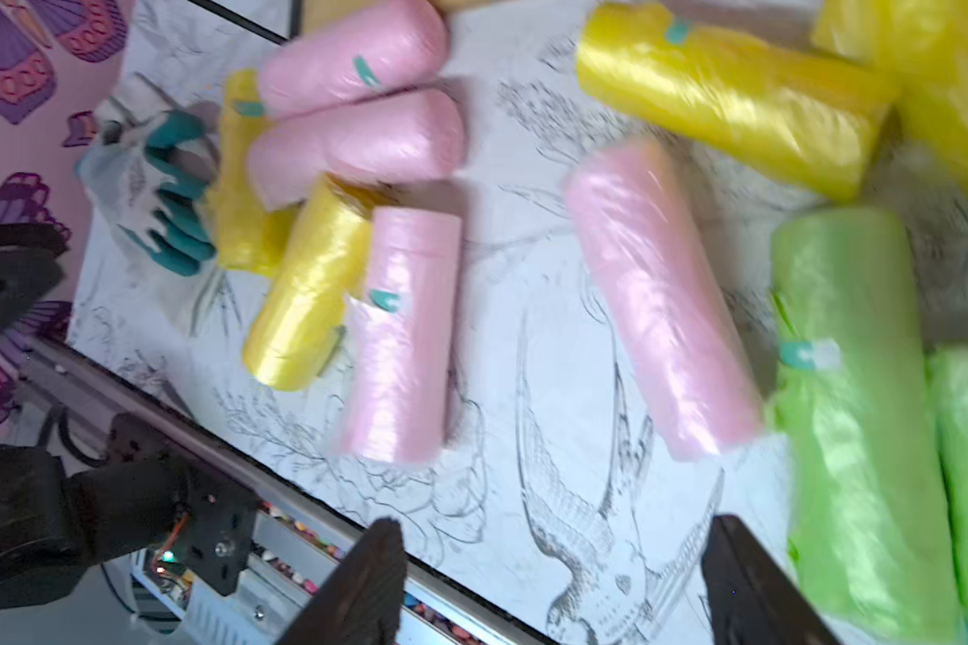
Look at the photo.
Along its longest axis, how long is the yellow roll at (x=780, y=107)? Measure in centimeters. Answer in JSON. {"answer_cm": 13.6}
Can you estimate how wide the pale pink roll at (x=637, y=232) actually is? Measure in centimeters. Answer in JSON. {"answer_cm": 4.8}
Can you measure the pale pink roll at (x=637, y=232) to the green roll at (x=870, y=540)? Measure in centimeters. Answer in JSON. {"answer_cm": 13.7}
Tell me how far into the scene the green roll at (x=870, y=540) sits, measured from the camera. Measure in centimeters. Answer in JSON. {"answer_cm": 19.1}
